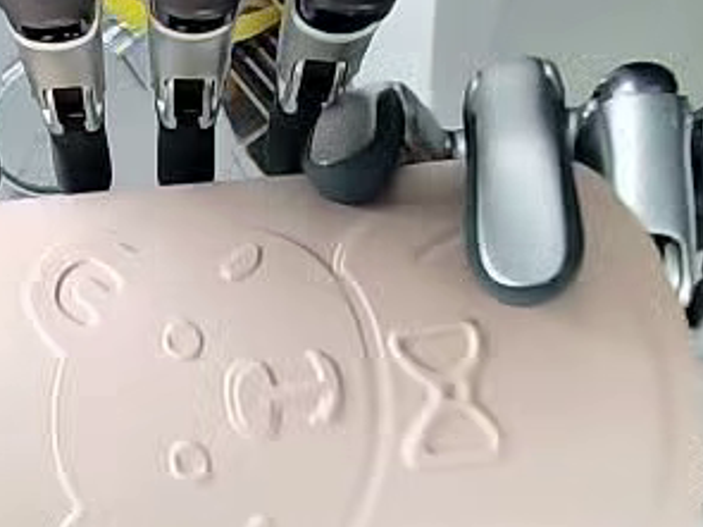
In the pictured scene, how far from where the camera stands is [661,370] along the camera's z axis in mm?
121

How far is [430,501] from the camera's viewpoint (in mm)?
111

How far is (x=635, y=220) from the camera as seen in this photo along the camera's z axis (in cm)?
12.8

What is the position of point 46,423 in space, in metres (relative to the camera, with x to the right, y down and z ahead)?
(-0.043, 0.023, 0.101)

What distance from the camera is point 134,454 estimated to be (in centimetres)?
10.3

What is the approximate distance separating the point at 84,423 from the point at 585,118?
0.113m

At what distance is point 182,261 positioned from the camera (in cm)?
11.4

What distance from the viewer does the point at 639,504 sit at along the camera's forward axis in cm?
12.1

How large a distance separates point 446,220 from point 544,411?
31mm

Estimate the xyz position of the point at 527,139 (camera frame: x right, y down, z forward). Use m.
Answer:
(0.023, -0.017, 0.114)

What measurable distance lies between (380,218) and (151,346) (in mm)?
41

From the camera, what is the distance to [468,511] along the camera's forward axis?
0.367ft

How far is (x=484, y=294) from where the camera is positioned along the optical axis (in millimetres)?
116

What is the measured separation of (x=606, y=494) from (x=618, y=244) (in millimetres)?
36
